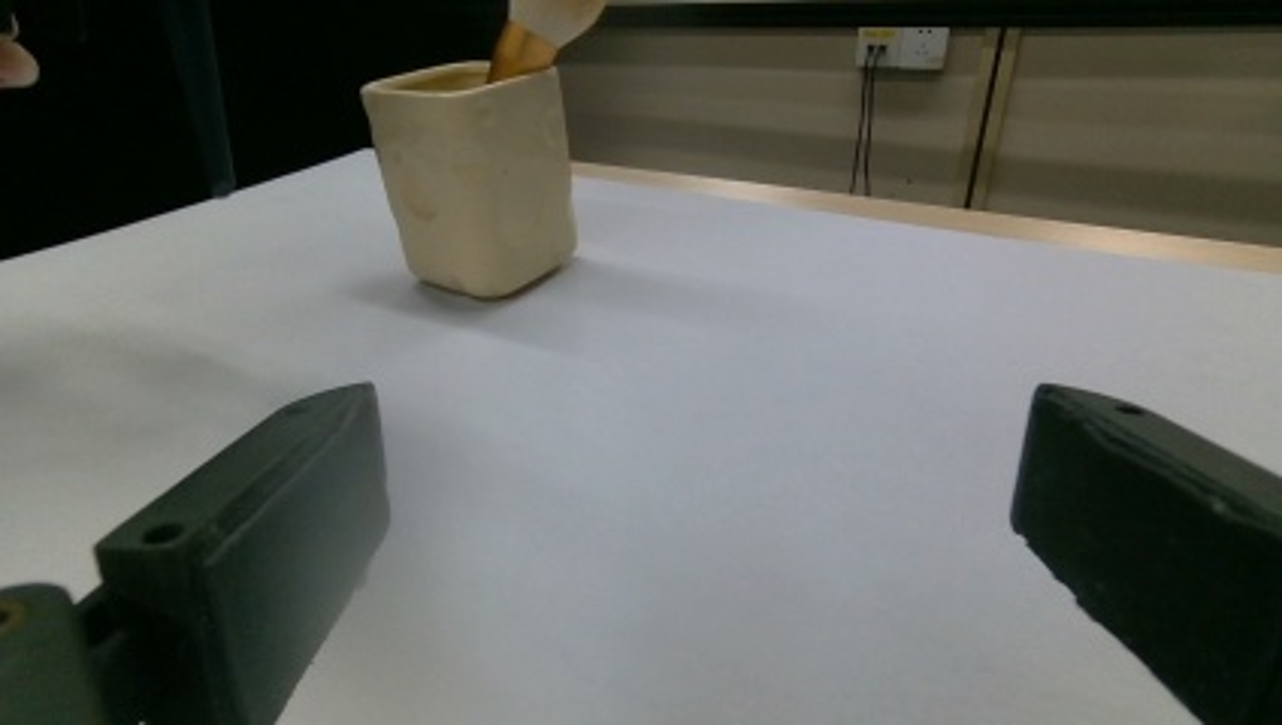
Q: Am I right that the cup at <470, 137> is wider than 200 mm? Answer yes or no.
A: No
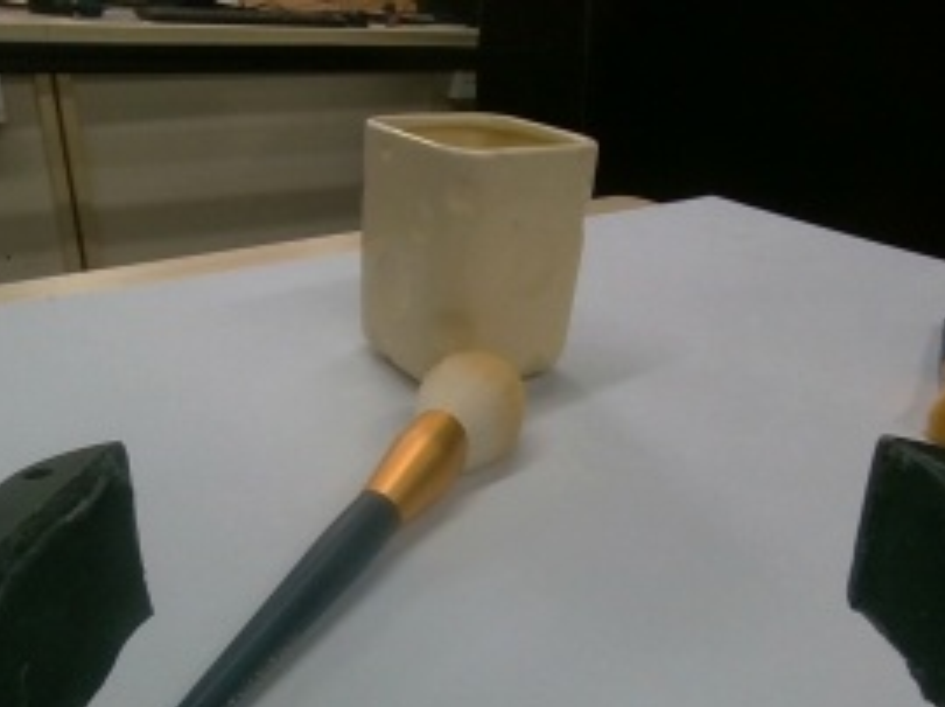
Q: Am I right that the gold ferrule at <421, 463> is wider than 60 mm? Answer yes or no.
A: No
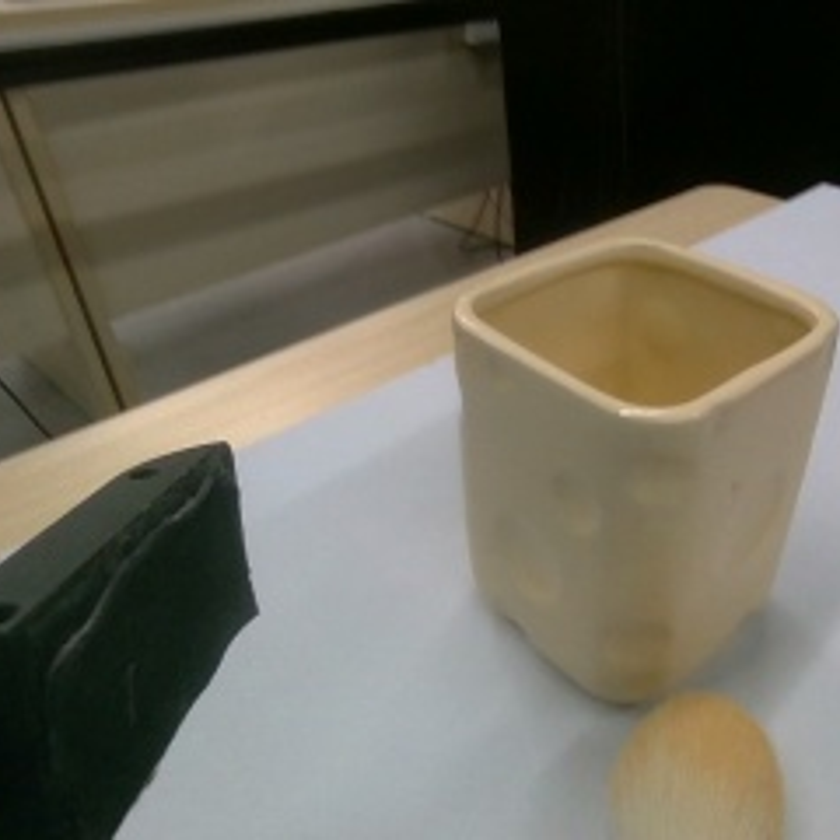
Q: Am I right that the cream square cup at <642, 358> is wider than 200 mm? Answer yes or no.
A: No
